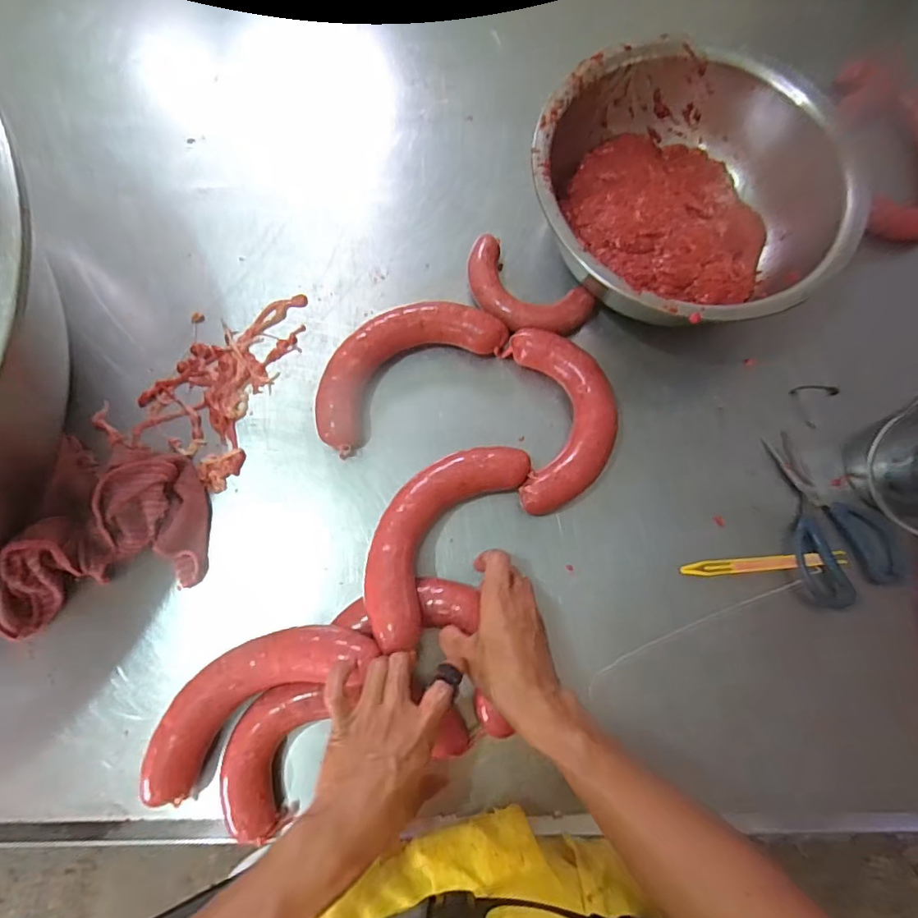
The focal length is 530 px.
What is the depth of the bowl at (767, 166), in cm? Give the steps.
Opposite edges: (533, 181), (866, 181)
Physical size parallel to the image plane ~ 37.2 cm
Size in pixels = 866 - 533 = 333 px
Depth = focal length * physical size / size in pixels = 530 * 37.2 / 333 = 59.2 cm
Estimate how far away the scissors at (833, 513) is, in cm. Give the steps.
Opposite edges: (783, 433), (824, 609)
Physical size parallel to the image plane ~ 19.6 cm
Size in pixels = sqrt((824 - 783)**2 + (609 - 433)**2) = 181 px
Depth = focal length * physical size / size in pixels = 530 * 19.6 / 181 = 57.4 cm
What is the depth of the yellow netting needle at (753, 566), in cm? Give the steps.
Opposite edges: (679, 571), (846, 559)
Physical size parallel to the image plane ~ 17.8 cm
Size in pixels = sqrt((846 - 679)**2 + (571 - 559)**2) = 167 px
Depth = focal length * physical size / size in pixels = 530 * 17.8 / 167 = 56.5 cm
